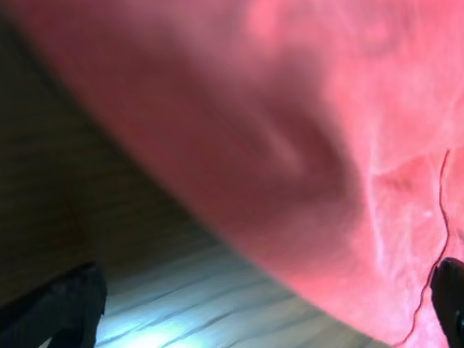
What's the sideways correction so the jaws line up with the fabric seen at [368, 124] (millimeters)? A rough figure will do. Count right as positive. +44
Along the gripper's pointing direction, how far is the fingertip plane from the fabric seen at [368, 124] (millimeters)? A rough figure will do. 74
